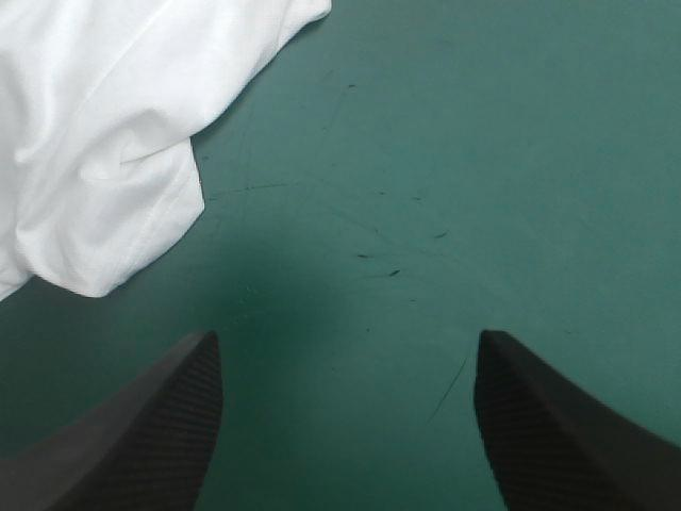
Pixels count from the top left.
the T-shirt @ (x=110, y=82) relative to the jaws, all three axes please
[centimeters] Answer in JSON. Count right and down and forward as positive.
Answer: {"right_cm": -10.9, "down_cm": -5.0, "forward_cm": 15.4}
